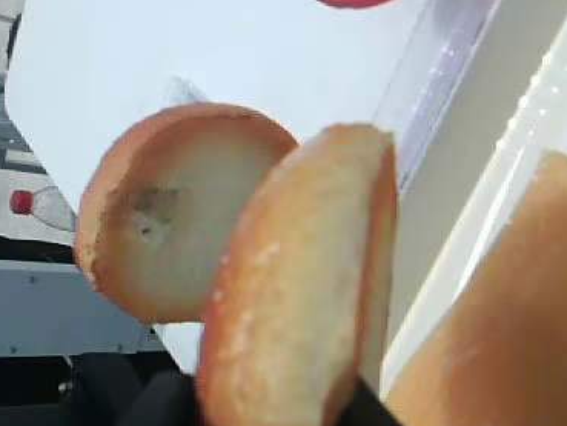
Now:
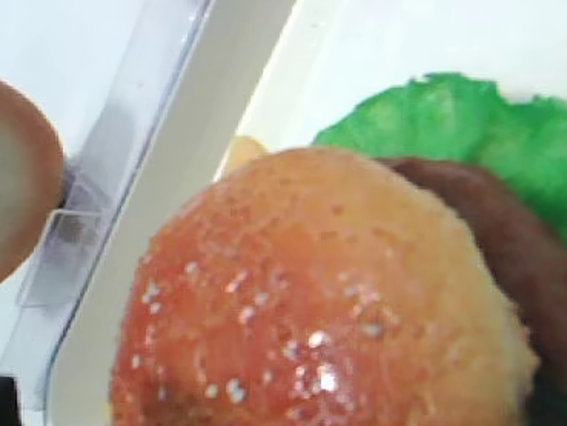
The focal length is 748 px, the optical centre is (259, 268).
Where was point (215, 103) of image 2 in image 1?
[476, 126]
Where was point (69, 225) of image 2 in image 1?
hidden
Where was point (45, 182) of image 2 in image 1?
hidden
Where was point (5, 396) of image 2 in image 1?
on the gripper
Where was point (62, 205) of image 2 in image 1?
hidden
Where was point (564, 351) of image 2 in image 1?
out of view
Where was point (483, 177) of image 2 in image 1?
out of view
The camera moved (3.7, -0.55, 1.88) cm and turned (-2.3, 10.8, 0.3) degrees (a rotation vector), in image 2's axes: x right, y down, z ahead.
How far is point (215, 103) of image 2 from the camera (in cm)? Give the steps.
Same point in image 1: (476, 126)
Lens distortion: small
Corrected for the turn = (476, 126) rotated by (2.3, -10.8, -0.3) degrees = (330, 99)
Parallax in x = 330 - 215 = 115 px
Pixels from centre = 330 - 259 = 71 px
Depth = (focal length · move right - pixels from centre · move ahead) / parallax = (748 · 3.7 - 71 · 1.88) / 115 = (2767.6 - 133.48) / 115 = 2634.12 / 115 = 22.9 cm
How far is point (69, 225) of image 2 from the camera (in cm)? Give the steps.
Same point in image 1: hidden, so can't triangulate
Estimated depth ≈ 28.5 cm
